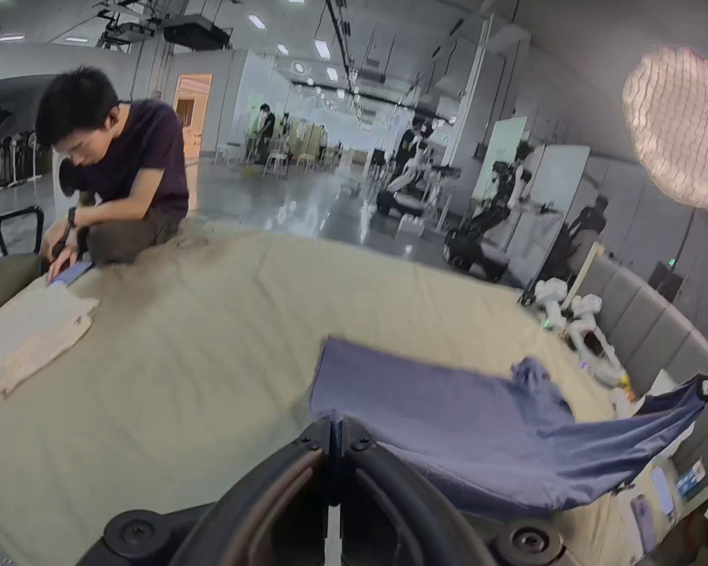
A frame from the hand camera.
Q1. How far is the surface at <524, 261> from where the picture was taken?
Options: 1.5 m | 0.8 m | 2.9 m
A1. 2.9 m

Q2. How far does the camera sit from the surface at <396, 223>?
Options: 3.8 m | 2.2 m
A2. 3.8 m

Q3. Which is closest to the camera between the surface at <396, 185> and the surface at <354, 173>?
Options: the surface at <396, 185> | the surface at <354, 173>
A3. the surface at <396, 185>

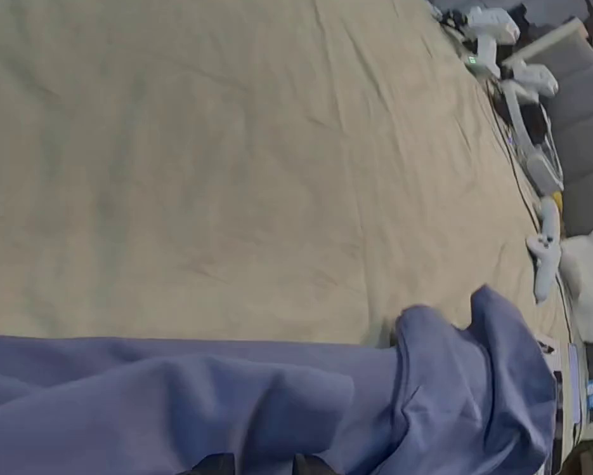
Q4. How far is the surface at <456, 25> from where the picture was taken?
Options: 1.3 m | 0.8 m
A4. 0.8 m

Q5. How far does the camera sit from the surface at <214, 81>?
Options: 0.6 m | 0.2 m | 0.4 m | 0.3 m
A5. 0.2 m

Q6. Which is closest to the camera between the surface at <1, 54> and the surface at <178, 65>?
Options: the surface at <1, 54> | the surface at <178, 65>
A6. the surface at <1, 54>

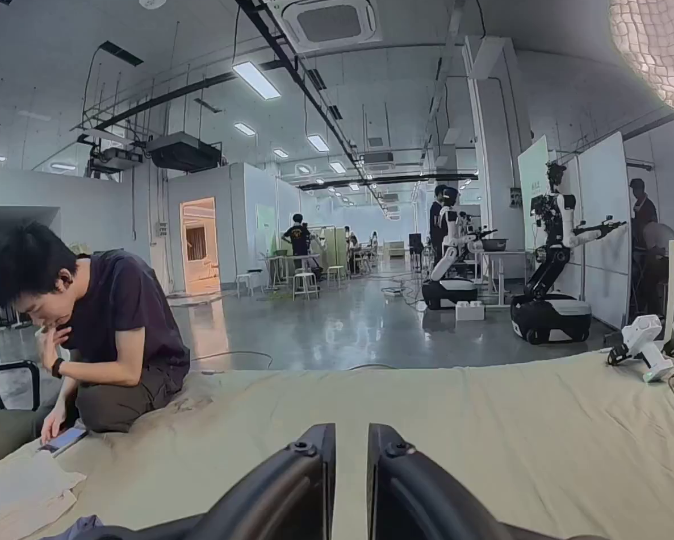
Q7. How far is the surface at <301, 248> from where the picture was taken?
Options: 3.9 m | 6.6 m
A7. 6.6 m

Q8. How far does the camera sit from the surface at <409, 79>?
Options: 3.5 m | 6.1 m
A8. 6.1 m

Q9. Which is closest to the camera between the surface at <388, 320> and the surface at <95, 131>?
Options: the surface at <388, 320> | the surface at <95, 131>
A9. the surface at <388, 320>

